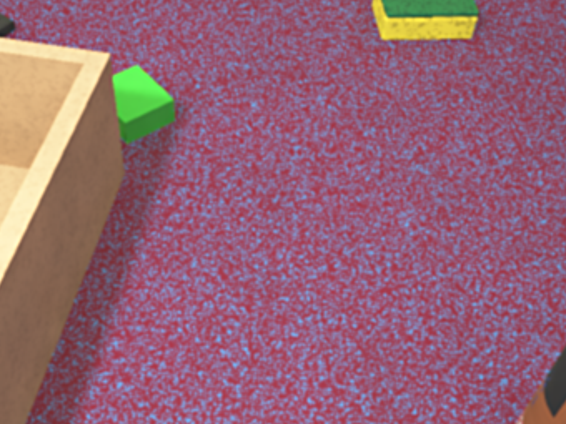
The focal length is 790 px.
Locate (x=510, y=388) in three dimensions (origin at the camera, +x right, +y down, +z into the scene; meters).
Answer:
(0.148, 0.115, 0.524)

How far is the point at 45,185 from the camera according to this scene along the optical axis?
453mm

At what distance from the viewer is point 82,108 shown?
1.631 feet

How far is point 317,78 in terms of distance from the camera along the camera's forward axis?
717 millimetres

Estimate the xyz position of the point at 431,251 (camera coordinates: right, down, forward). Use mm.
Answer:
(111, 30, 595)

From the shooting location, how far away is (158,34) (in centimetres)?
74.6

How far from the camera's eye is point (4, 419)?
1.462ft

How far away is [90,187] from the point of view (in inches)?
21.25

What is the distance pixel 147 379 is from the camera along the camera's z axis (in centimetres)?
50.9

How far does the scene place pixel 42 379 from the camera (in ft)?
1.649

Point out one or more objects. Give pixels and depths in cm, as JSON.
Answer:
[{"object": "block", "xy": [140, 105], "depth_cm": 64.4}, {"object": "sponge", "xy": [425, 9], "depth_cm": 74.4}]
